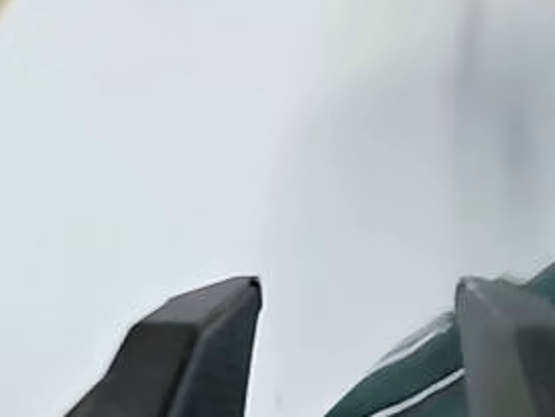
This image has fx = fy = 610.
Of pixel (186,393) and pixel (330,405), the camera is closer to pixel (186,393).
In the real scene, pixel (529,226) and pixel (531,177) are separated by 2 centimetres, point to point.
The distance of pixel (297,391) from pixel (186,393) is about 13 centimetres.
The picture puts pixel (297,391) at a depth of 19 centimetres.
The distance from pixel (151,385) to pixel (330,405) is 13 centimetres.
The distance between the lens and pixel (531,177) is 20 centimetres.
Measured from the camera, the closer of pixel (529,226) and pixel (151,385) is pixel (151,385).
